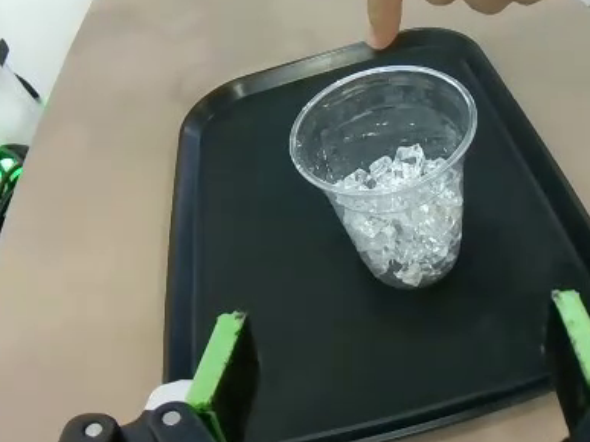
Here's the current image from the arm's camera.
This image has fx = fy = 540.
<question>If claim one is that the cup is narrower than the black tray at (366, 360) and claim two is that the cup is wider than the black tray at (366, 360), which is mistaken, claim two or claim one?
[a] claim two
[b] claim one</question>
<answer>a</answer>
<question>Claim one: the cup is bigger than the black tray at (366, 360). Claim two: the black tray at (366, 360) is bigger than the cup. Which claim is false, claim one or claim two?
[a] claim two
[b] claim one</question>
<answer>b</answer>
